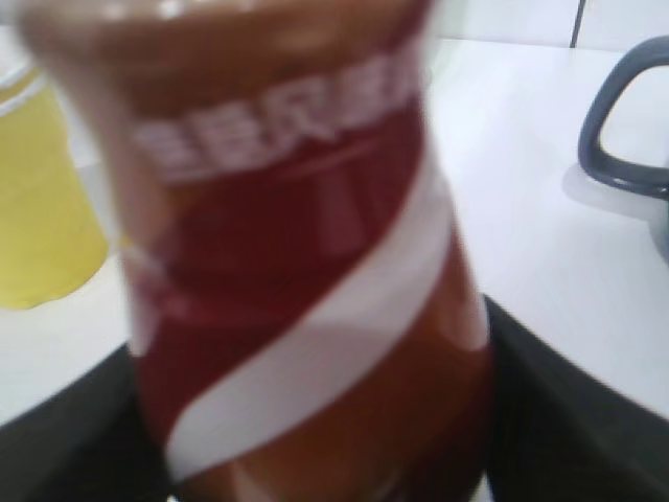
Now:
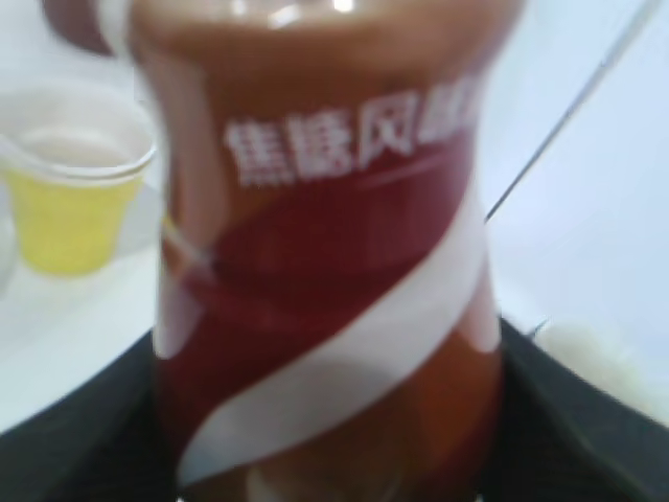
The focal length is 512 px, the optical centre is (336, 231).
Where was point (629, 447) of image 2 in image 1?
on the gripper
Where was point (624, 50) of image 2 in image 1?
out of view
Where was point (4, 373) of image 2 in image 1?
out of view
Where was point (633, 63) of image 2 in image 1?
out of view
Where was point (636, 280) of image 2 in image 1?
out of view
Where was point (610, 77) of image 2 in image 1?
out of view
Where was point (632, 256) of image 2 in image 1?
out of view
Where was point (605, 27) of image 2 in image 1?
out of view
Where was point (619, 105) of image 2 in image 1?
out of view
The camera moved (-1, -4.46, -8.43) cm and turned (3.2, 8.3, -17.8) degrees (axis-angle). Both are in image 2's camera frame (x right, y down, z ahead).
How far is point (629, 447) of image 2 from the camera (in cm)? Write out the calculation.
In image 1: it moves with the camera, so can't triangulate
Depth ≈ 6.4 cm
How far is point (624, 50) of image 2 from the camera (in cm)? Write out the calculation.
In image 1: out of view, so can't triangulate
Depth ≈ 36.6 cm
